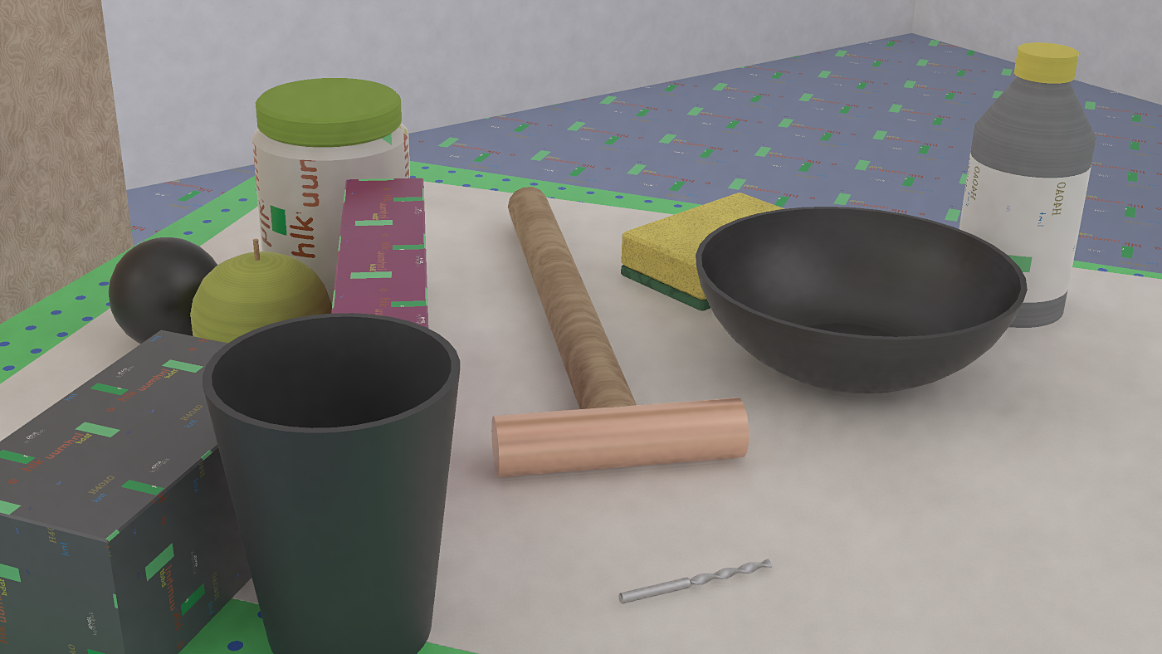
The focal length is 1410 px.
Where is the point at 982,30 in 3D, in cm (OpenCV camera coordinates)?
(131.9, -97.5, 464.7)

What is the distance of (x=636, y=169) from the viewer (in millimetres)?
3602

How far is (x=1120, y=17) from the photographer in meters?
4.228

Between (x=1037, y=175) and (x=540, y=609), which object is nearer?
(x=540, y=609)

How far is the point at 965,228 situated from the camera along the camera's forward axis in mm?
759

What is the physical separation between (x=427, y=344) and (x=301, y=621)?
10.4cm

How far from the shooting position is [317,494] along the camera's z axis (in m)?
0.448

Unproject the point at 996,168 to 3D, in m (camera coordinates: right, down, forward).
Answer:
(0.214, -0.082, 0.729)

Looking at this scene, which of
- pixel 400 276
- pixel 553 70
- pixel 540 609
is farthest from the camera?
pixel 553 70

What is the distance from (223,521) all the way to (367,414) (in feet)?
0.215

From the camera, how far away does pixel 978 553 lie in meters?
0.570

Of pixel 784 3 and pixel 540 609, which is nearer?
pixel 540 609

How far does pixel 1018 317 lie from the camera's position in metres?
0.755

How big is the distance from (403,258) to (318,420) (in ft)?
0.340

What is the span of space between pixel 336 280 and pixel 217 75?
9.924ft

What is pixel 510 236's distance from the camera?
0.859m

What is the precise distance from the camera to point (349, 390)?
1.700 feet
